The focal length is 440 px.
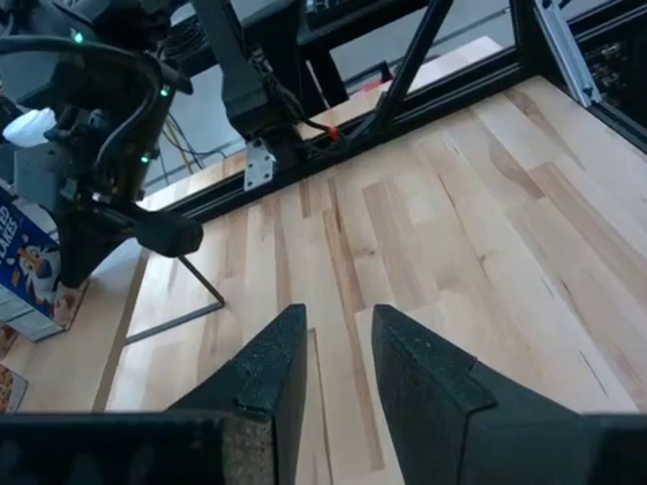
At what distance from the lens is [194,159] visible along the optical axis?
1393 mm

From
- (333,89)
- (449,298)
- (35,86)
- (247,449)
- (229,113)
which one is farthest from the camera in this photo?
(333,89)

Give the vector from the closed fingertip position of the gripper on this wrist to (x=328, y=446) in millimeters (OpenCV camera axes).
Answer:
(-1, 151, 255)

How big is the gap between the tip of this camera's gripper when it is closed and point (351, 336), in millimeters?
332

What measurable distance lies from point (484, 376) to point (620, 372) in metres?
0.317

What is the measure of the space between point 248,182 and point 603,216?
468mm

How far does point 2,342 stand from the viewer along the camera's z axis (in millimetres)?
388

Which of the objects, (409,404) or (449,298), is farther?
(449,298)

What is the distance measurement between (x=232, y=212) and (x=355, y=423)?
1.357 feet

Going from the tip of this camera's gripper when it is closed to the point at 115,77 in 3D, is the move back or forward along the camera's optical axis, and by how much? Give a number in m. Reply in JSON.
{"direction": "forward", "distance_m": 0.202}

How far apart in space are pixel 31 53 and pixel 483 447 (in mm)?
336

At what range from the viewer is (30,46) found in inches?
10.42

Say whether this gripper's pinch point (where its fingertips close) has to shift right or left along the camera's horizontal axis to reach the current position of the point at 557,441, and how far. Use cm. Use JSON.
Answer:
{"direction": "right", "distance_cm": 1.8}

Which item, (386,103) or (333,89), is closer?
(386,103)

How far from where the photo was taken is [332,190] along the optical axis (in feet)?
2.019

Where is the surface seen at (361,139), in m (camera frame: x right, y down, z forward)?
(0.055, -0.149, 0.638)

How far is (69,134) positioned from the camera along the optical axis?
12.46 inches

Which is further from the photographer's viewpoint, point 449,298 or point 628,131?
point 628,131

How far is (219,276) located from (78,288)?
206 millimetres

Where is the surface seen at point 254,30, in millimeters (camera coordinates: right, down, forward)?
(-154, -467, 953)

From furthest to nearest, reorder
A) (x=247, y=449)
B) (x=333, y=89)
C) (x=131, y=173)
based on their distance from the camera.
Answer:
(x=333, y=89) > (x=131, y=173) > (x=247, y=449)

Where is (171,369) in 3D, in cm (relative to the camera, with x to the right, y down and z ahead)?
(-17.9, 15.0, 50.3)

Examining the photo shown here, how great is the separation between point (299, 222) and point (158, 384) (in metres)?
0.269

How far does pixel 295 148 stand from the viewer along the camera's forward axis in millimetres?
661

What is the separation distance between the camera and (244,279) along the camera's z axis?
22.13 inches

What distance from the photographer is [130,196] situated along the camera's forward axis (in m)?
0.363

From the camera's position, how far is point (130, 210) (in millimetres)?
363
